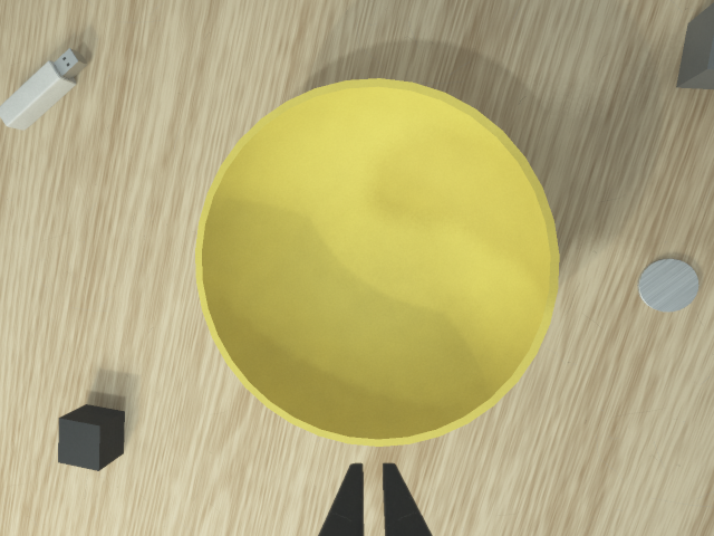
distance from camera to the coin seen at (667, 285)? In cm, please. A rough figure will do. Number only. 19
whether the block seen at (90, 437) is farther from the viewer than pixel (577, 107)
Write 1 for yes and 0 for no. 1
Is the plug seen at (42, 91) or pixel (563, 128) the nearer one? pixel (563, 128)
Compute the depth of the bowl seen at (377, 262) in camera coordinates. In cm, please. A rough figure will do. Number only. 21
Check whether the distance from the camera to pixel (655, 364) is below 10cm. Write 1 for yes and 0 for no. 0
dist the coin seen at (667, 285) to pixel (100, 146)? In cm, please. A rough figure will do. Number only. 28
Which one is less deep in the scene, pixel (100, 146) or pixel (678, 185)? pixel (678, 185)
